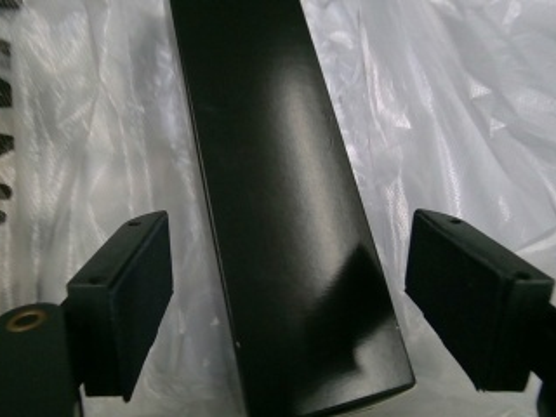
[request] Which is closer to the camera if you compare the surface at (x=317, y=330) and the surface at (x=555, y=174)? Answer in a sentence.
[reply] The nearer one is the surface at (x=317, y=330).
[request] Do you have the long black box in sight? (yes/no)
[reply] Yes.
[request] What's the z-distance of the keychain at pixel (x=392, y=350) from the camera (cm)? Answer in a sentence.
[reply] The camera can't see the keychain from here.
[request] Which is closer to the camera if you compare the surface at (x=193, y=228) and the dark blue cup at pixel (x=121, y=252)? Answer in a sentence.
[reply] This image doesn't seem to have a dark blue cup in it.
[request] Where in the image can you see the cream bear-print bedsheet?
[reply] I don't see a cream bear-print bedsheet.
